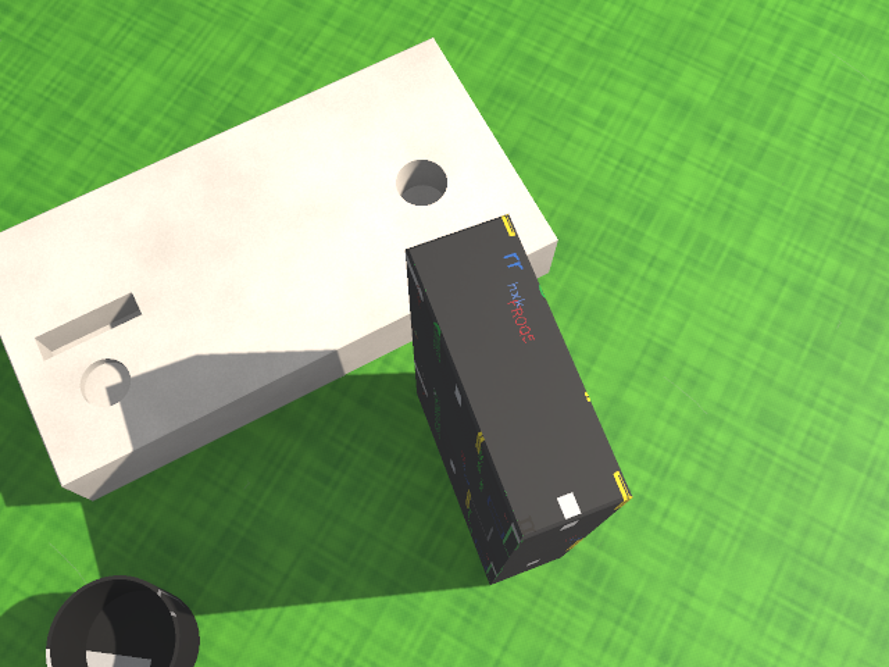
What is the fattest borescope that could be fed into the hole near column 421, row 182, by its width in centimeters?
1.9 cm

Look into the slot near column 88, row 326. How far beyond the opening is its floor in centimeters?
1.6 cm

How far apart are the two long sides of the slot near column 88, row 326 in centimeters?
1.0 cm

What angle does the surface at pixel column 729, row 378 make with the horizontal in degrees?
0 degrees

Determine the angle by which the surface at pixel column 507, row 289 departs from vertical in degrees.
90 degrees

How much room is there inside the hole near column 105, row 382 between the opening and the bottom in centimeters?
0.5 cm

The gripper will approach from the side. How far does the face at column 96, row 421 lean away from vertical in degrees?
90 degrees

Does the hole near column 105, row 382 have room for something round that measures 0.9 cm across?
yes

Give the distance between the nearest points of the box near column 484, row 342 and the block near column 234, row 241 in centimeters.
1.9 cm

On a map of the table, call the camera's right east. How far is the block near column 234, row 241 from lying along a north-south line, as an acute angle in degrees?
61 degrees

